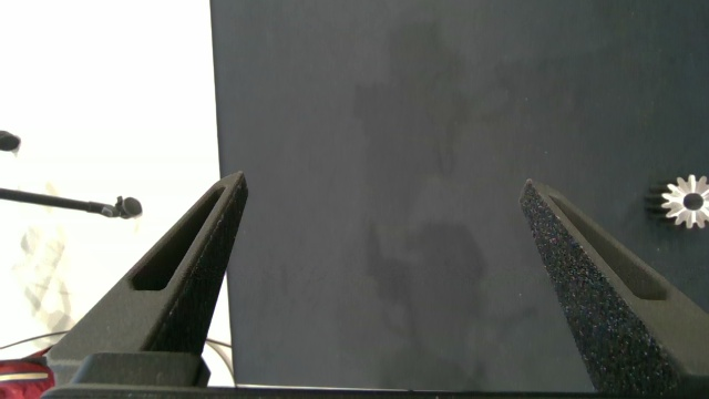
Input: What's the 3D distance the larger gear located at 689,201 to the spot at 213,113?
[A] 53.2 cm [B] 26.4 cm
Output: [A] 53.2 cm
Input: Depth estimate for the larger gear located at 689,201, please.
[A] 12.1 cm [B] 32.9 cm [C] 20.0 cm
Output: [B] 32.9 cm
Input: Depth reading at the spot at 637,64?
[A] 61.1 cm [B] 22.3 cm [C] 37.0 cm
Output: [C] 37.0 cm
Input: Depth reading at the spot at 678,55?
[A] 36.2 cm [B] 19.6 cm [C] 10.6 cm
Output: [A] 36.2 cm
